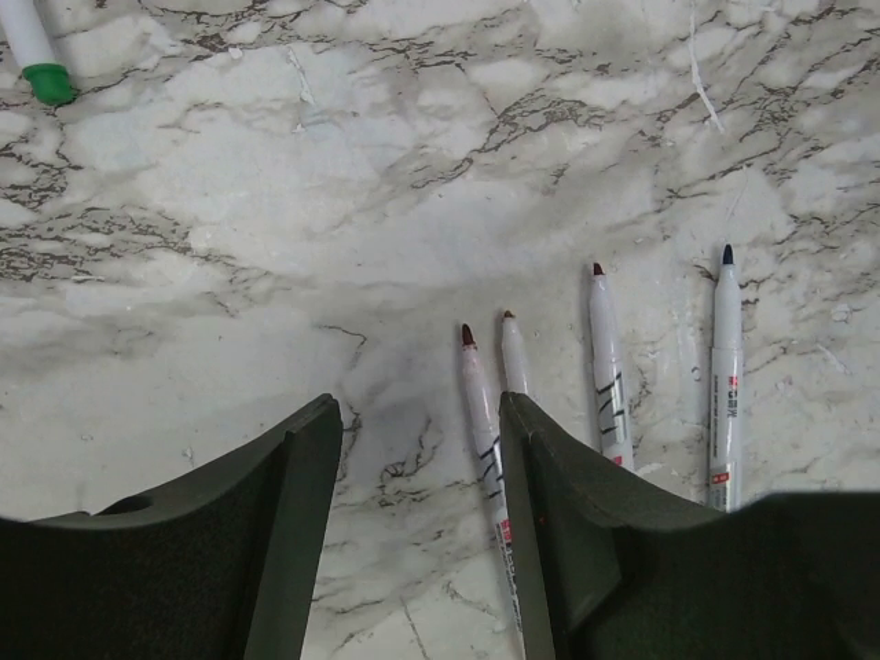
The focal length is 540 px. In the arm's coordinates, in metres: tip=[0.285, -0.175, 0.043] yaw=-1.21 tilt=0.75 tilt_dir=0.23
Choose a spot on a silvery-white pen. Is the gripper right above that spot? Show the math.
Silvery-white pen: at (725, 450)
Where the gripper would land: (410, 380)
Offset right in the picture ≈ 0.112 m
Offset up in the picture ≈ -0.027 m
Picture right, in the arm's axes = (cos(yaw), sin(yaw)) = (cos(-1.21), sin(-1.21)) = (0.353, -0.936)
Picture up, in the arm's axes = (-sin(yaw), cos(yaw)) = (0.936, 0.353)
Move = offset right × picture right + offset up × picture up = 0.112 × (0.353, -0.936) + (-0.027) × (0.936, 0.353) = (0.014, -0.114) m
New position = tip + move = (0.285, -0.175) + (0.014, -0.114) = (0.299, -0.289) m
Length of the move = √(0.014² + (-0.114)²) = 0.115 m
Lined up (within 0.02 m)? 0.115 ≥ 0.02, so no
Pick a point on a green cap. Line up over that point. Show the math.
Green cap: at (50, 81)
Where the gripper would land: (410, 380)
Offset right in the picture ≈ -0.099 m
Offset up in the picture ≈ 0.089 m
Picture right, in the arm's axes = (cos(yaw), sin(yaw)) = (cos(-1.21), sin(-1.21)) = (0.353, -0.936)
Picture up, in the arm's axes = (-sin(yaw), cos(yaw)) = (0.936, 0.353)
Move = offset right × picture right + offset up × picture up = -0.099 × (0.353, -0.936) + 0.089 × (0.936, 0.353) = (0.048, 0.124) m
New position = tip + move = (0.285, -0.175) + (0.048, 0.124) = (0.333, -0.051) m
Length of the move = √(0.048² + 0.124²) = 0.133 m
Lined up to begin with (within 0.02 m)? 0.133 ≥ 0.02, so no
